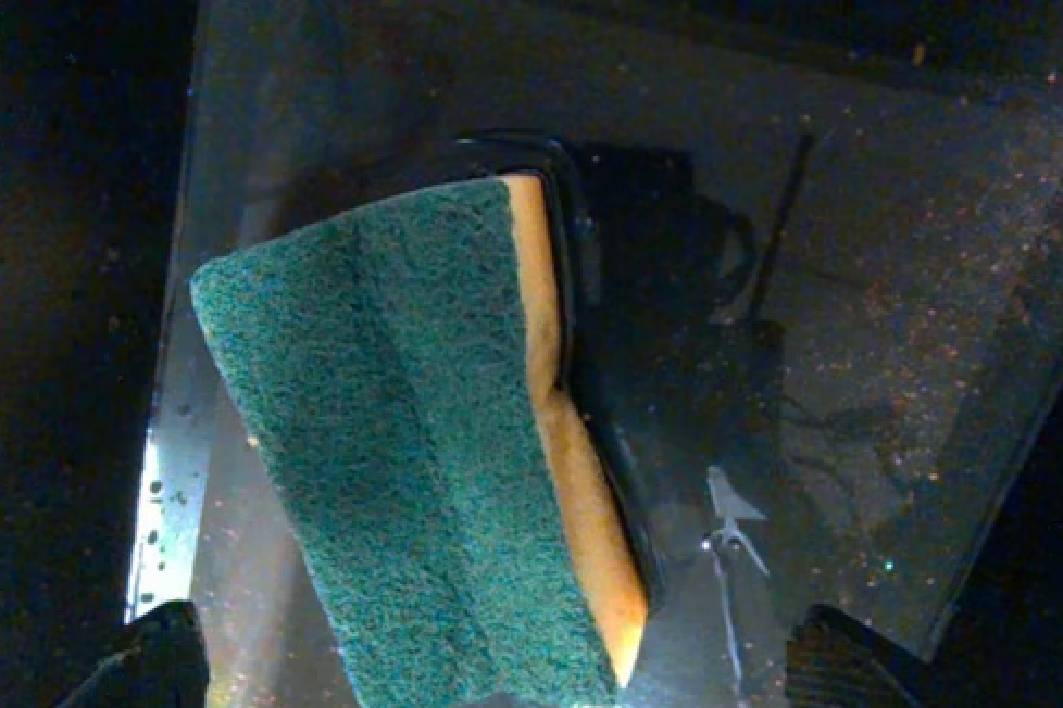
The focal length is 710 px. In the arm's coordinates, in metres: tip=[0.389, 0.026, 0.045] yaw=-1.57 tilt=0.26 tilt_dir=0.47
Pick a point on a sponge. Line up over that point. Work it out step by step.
Sponge: pixel (416, 459)
Where the gripper would land: (505, 575)
Gap right in the image ≈ -0.014 m
Gap up in the image ≈ 0.019 m
Image right, in the arm's axes = (cos(yaw), sin(yaw)) = (cos(-1.57), sin(-1.57)) = (0.001, -1.000)
Image up, in the arm's axes = (-sin(yaw), cos(yaw)) = (1.000, 0.001)
Move = gap right * image right + gap up * image up = -0.014 * (0.001, -1.000) + 0.019 * (1.000, 0.001) = (0.019, 0.014) m
New position = tip + move = (0.389, 0.026) + (0.019, 0.014) = (0.408, 0.040) m
Length of the move = sqrt(0.019^2 + 0.014^2) = 0.024 m
Lined up already (within 0.02 m)? 0.024 >= 0.02, so no
